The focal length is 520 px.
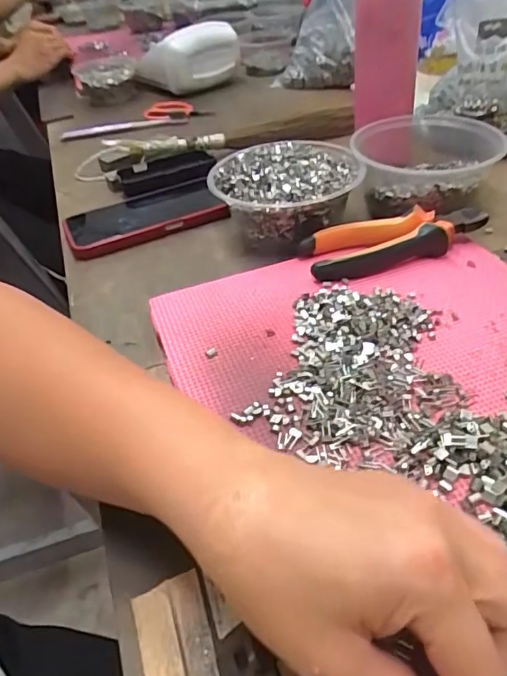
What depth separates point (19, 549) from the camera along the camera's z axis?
0.857 metres

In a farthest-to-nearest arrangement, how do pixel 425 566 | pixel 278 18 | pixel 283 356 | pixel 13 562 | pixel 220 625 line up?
pixel 278 18 > pixel 13 562 > pixel 283 356 > pixel 220 625 > pixel 425 566

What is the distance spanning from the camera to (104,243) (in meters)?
0.497

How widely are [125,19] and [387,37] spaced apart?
110.2 cm

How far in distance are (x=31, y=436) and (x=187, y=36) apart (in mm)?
765

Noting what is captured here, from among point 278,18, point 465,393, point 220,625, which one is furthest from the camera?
point 278,18

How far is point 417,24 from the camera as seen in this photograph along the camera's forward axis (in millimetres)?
492

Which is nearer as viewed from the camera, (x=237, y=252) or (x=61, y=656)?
(x=61, y=656)

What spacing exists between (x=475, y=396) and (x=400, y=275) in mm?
135

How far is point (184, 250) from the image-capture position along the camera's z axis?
496 mm

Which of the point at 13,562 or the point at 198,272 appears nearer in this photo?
the point at 198,272

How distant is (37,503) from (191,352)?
900 millimetres

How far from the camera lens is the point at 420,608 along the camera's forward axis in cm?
15.4

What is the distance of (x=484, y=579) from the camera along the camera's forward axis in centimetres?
17.1

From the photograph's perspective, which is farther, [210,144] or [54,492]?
[54,492]

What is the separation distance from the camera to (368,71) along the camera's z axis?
1.688 ft

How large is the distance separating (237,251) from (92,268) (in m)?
0.135

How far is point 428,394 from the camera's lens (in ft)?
1.008

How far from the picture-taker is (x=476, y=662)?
0.155m

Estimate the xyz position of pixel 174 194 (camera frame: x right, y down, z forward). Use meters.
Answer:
(-0.086, -0.157, 0.576)

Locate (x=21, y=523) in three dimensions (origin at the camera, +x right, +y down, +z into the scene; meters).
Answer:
(-0.466, 0.374, 1.044)

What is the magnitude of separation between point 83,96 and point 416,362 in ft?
2.673

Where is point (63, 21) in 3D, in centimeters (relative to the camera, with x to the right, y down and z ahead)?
(-55.3, -92.2, 153.1)
